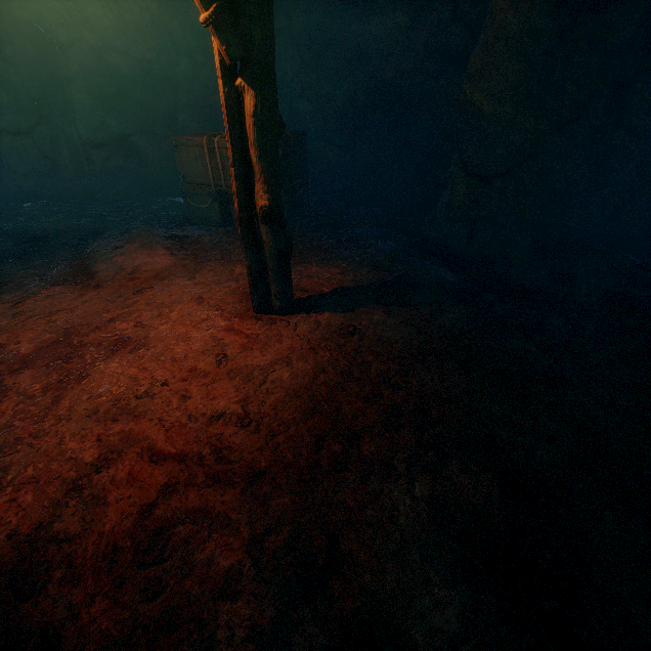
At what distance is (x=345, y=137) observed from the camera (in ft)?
28.8

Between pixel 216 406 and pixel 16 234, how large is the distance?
7135mm

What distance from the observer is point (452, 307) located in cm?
435

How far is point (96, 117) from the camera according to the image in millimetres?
8664

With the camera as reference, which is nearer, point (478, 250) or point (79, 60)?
point (478, 250)

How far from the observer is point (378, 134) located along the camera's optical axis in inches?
318

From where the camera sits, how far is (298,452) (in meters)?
2.60

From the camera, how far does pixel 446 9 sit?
588 centimetres

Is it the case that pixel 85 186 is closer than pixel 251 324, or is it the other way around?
pixel 251 324

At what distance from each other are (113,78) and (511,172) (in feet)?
33.9

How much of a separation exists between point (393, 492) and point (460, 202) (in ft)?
16.7

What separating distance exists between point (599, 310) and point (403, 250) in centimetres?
301

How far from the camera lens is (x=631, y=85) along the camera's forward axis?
560cm

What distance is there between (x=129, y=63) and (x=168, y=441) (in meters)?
11.0

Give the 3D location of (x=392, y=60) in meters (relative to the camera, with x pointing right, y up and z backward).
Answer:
(1.41, 5.56, -6.90)

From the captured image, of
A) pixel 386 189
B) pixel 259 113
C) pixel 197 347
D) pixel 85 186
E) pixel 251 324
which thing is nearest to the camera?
pixel 259 113

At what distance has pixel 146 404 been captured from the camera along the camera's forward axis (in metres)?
2.96

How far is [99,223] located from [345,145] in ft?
21.0

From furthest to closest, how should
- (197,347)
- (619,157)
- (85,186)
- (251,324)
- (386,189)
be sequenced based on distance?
(85,186)
(386,189)
(619,157)
(251,324)
(197,347)

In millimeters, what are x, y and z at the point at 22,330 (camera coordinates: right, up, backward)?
(-3600, -56, -3891)

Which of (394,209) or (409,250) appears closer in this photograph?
(409,250)

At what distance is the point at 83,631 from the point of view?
1748 mm

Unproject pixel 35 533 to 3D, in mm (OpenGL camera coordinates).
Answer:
(-1869, -1343, -2108)
